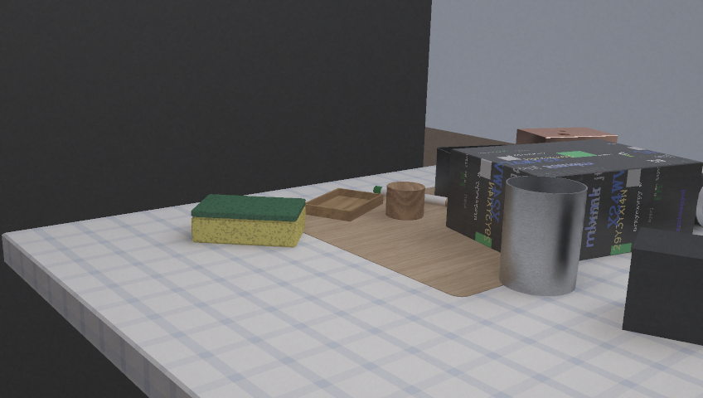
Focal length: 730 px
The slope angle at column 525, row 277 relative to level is 89°.
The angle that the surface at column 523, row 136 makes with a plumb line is 1°.
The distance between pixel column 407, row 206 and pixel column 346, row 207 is 2.8 inches.
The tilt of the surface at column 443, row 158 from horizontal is 90°.
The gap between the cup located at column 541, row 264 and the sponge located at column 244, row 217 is 7.0 inches.
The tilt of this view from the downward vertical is 76°.
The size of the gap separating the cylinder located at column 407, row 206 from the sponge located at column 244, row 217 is 3.8 inches.
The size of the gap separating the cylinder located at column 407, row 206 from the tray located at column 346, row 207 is 0.7 inches.
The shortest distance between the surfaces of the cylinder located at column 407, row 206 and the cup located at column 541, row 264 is 6.2 inches.
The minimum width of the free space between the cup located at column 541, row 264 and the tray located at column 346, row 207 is 7.3 inches.
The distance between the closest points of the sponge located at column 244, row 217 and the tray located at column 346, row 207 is 1.7 inches.
